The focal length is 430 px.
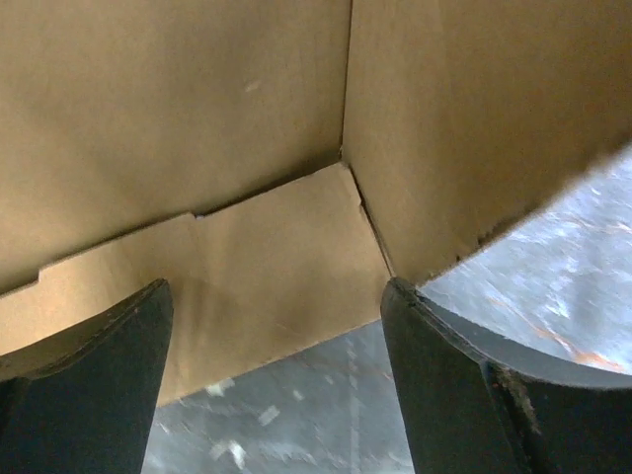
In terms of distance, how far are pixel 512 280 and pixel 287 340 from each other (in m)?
0.086

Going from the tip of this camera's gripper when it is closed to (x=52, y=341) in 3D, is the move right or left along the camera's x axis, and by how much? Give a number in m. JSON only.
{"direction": "left", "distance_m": 0.042}

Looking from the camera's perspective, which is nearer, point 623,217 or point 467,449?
point 467,449

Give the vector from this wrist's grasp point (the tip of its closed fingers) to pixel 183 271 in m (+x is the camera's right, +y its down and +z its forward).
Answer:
(-0.036, -0.004, 0.010)

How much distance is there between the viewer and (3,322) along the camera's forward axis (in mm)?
155

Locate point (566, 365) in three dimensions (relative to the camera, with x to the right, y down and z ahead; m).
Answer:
(0.044, 0.023, 0.079)

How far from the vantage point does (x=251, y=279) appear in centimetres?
15.9

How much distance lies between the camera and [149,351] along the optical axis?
11.7cm

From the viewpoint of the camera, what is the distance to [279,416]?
0.509ft

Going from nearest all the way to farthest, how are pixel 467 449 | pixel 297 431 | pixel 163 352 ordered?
pixel 467 449 < pixel 163 352 < pixel 297 431

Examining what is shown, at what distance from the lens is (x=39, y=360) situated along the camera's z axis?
7.4cm

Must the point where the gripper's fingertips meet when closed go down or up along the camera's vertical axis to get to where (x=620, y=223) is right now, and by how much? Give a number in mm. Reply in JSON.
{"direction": "up", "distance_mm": 22}

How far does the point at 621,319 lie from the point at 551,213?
4.4 cm

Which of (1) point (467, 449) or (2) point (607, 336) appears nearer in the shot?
(1) point (467, 449)

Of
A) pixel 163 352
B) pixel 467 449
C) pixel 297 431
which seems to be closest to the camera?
pixel 467 449

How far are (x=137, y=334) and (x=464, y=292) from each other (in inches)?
4.55

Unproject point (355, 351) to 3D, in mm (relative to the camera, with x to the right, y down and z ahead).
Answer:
(14, 42, 159)

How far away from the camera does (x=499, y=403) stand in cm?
7.2

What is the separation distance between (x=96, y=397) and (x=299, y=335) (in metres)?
0.085

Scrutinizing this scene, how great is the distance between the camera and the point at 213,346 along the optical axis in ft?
0.516

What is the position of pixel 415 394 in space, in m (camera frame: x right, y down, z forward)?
(0.026, 0.041, 0.114)

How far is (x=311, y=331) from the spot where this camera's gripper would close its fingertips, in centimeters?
2.4

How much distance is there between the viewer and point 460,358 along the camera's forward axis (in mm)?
86

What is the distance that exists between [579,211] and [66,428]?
0.178m

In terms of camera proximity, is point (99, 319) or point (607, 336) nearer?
point (99, 319)

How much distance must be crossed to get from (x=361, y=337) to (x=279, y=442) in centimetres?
4.8

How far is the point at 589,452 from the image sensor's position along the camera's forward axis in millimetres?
57
